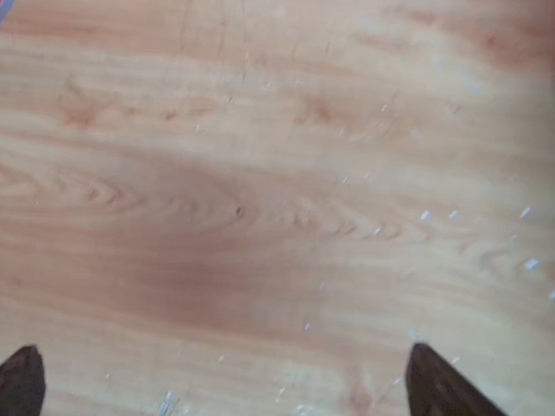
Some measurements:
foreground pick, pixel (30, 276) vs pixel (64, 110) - pixel (30, 276)
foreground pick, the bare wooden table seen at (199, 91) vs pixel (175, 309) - pixel (175, 309)
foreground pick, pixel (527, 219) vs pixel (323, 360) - pixel (323, 360)
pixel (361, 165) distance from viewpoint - 10.7 in
